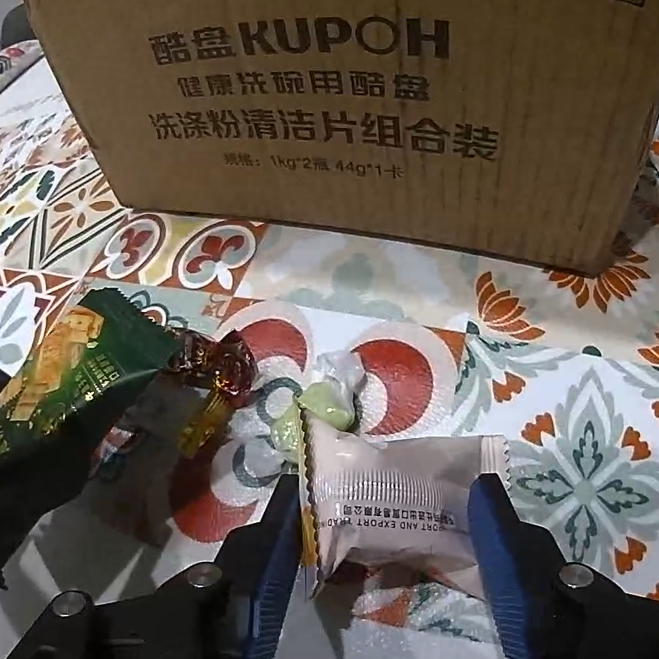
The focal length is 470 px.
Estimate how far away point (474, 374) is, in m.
0.15
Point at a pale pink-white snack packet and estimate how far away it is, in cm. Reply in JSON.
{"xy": [405, 483], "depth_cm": 11.8}
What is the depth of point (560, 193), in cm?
14.1
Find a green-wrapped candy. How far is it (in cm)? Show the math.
Pixel: (332, 403)
Endpoints: (306, 387), (355, 415)
Span in pixels = √((355 − 306)² + (415 − 387)²) = 56 px
True span ≈ 1.8 cm
Depth = focal length × true span / span in pixels = 470 × 1.8 / 56 = 15.1 cm
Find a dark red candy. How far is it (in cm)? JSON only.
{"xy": [218, 365], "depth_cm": 14.8}
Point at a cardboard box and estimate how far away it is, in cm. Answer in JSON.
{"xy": [382, 63], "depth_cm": 11.6}
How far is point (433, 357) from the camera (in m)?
0.16
